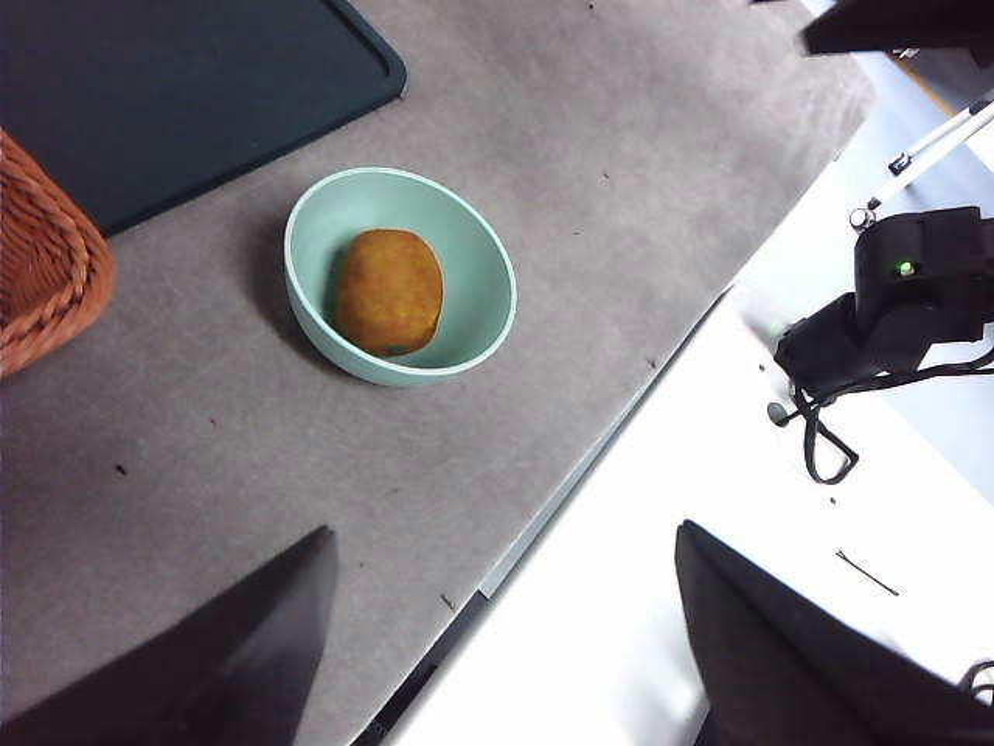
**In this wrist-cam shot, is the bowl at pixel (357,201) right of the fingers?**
no

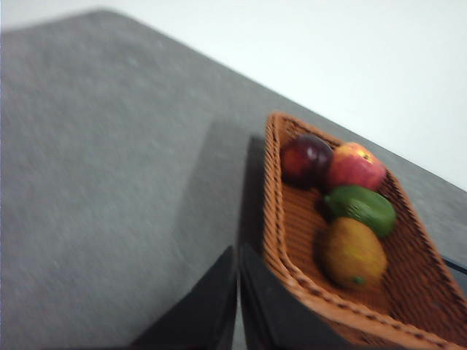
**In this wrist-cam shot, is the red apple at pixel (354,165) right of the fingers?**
yes

